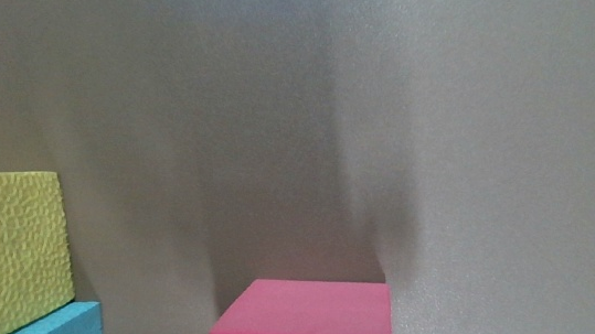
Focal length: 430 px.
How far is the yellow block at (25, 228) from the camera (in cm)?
16.9
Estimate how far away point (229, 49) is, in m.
0.184
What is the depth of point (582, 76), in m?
0.182
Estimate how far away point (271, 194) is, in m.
0.189
